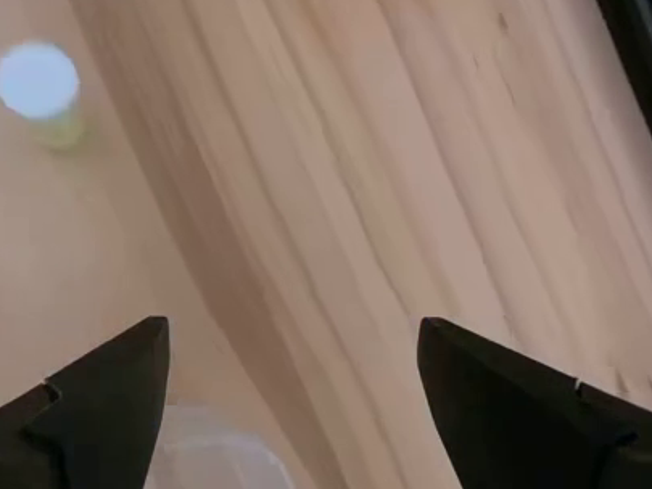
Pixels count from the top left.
[request] Which of these is closer to the viewer: pixel (522, 433) or pixel (401, 447)?
[reply] pixel (522, 433)
[request] Could you estimate how far pixel (580, 465) is from the camera?
[reply] 6.8 cm
[request] farther from camera: pixel (118, 227) than pixel (573, 401)?
[reply] yes
[request] Find the distance between pixel (393, 283) and the camera.
[reply] 26.7 cm
[request] Checking: how far is pixel (316, 488) from my camera right now?
[reply] 24.7 cm
[request] Q: distance between pixel (393, 283) and pixel (316, 488)?
[reply] 10.4 cm
